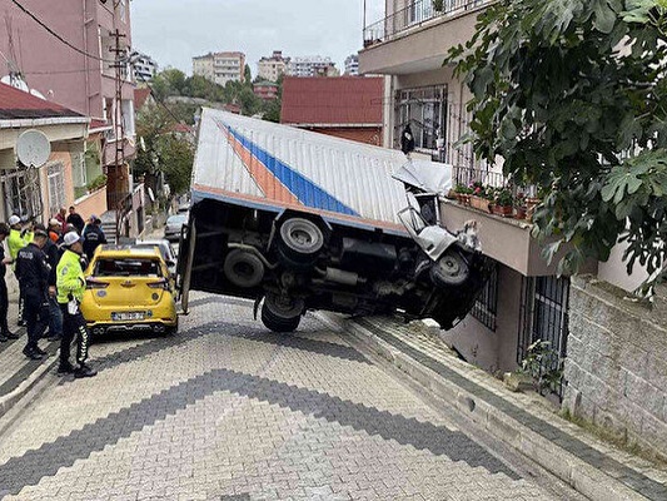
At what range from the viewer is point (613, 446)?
18.2 feet

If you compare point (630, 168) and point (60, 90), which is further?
point (60, 90)

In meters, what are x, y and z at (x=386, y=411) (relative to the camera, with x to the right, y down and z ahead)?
(0.54, 1.65, 7.02)

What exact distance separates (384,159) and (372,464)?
759 centimetres

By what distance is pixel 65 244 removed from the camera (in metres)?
8.62

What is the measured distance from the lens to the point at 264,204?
34.0 feet

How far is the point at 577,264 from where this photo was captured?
198 inches

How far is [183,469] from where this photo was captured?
545cm

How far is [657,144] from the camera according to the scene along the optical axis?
4481 millimetres

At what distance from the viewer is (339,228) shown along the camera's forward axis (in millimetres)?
10952

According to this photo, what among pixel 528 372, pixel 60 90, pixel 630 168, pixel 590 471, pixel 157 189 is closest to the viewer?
pixel 630 168

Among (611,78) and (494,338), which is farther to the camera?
(494,338)

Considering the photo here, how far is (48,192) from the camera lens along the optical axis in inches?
718

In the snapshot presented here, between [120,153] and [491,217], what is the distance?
26.0m

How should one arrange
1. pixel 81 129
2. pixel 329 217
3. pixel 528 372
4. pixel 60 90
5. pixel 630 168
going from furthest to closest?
pixel 60 90, pixel 81 129, pixel 329 217, pixel 528 372, pixel 630 168

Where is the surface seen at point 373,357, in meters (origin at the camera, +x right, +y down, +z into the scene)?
(0.59, 1.59, 10.14)

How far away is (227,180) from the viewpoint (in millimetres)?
10337

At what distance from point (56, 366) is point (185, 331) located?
2742mm

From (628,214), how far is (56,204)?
1814cm

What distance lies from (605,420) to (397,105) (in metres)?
11.5

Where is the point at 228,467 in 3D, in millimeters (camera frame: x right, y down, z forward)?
(-847, 1749, 5476)

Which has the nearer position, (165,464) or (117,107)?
(165,464)

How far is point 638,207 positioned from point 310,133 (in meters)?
8.11
